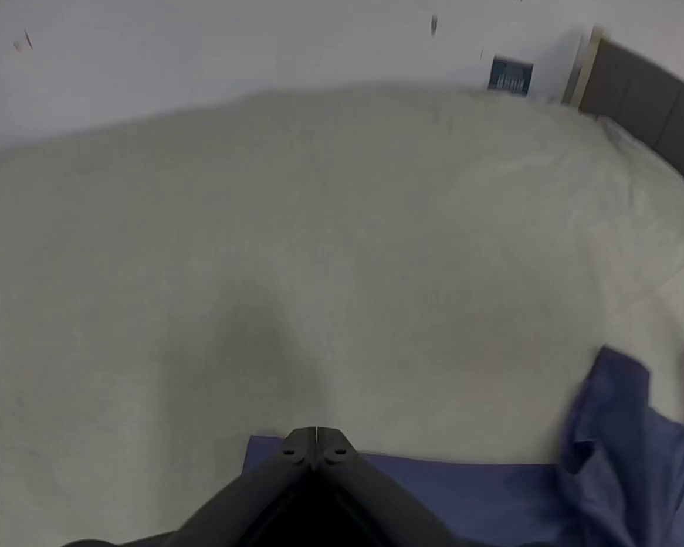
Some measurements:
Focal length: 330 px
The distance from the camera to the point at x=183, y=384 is 8.2 inches.
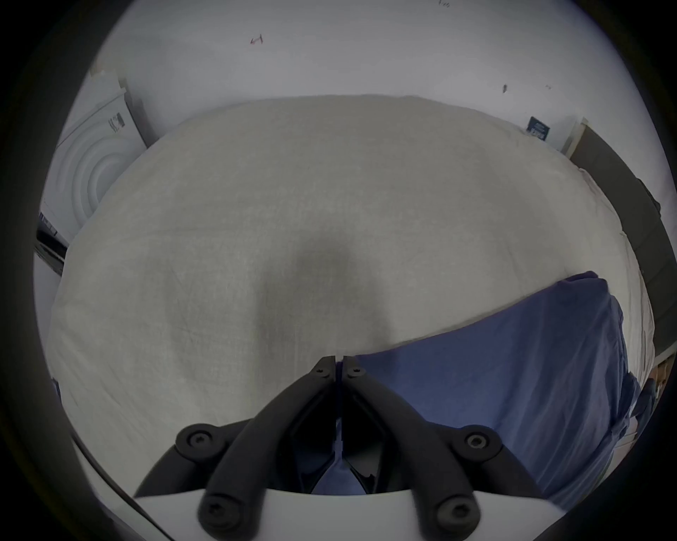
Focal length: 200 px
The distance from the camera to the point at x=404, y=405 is 2.4 inches.
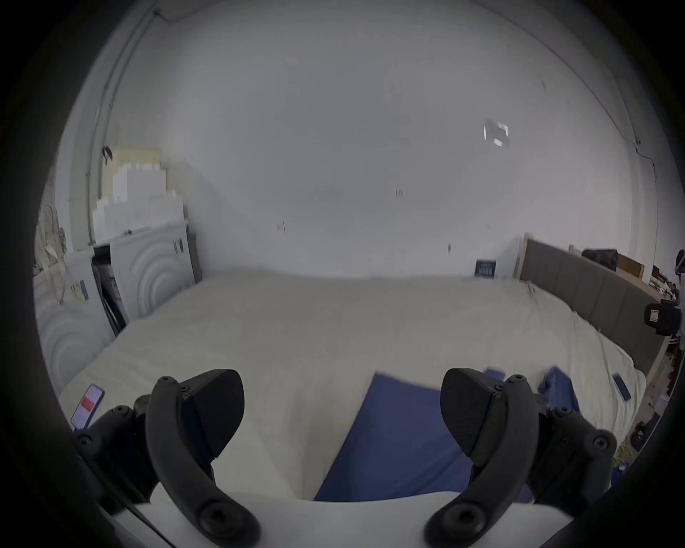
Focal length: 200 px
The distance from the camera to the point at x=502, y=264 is 43.9 inches.
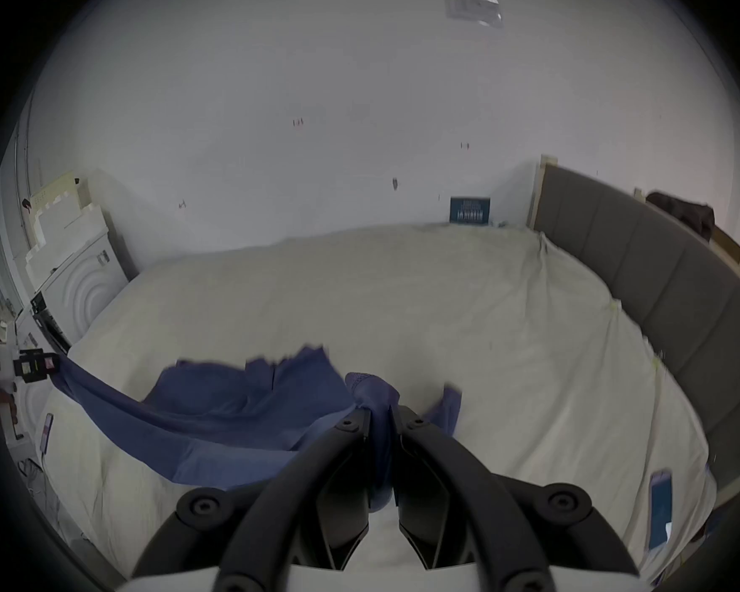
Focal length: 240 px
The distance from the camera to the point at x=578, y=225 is 21.2 inches.
